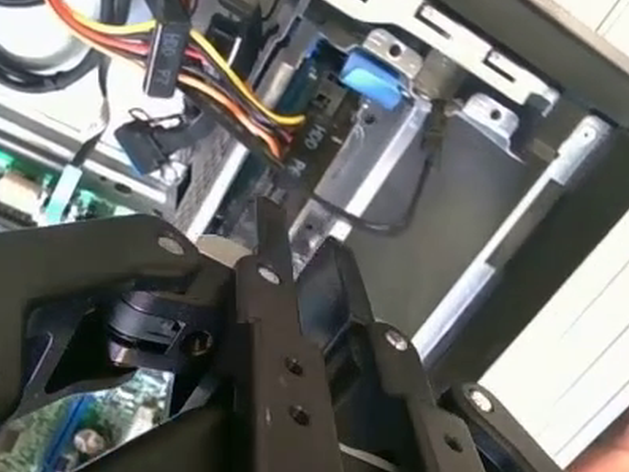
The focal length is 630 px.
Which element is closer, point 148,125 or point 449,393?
point 449,393

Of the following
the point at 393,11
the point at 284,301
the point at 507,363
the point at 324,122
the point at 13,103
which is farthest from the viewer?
the point at 507,363

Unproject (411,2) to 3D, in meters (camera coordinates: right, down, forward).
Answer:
(0.023, -0.057, 0.157)

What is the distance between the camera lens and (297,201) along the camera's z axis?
19.3cm

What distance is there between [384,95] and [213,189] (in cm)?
5.9

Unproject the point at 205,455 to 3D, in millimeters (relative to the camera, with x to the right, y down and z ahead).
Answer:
(-14, 28, 77)

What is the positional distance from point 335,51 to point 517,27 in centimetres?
4.8

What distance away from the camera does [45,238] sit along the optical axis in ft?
0.299

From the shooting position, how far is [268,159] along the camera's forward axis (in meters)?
0.178

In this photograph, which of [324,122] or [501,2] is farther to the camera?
[324,122]

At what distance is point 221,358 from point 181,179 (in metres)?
0.177

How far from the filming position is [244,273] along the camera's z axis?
0.114m

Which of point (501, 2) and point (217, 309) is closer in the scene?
point (217, 309)

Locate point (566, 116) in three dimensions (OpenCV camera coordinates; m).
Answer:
(0.069, -0.033, 0.178)

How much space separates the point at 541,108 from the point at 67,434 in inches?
13.70

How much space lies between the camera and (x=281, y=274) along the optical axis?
119 millimetres

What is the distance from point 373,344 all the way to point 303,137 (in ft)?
0.244

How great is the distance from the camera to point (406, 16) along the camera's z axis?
159 mm

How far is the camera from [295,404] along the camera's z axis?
83 millimetres

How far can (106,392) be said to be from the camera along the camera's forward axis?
38.1 centimetres

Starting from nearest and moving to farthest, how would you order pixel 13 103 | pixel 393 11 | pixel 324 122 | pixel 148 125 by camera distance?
pixel 393 11 < pixel 324 122 < pixel 148 125 < pixel 13 103

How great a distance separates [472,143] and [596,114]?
7.8 centimetres

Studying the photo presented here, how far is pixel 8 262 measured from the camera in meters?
0.082
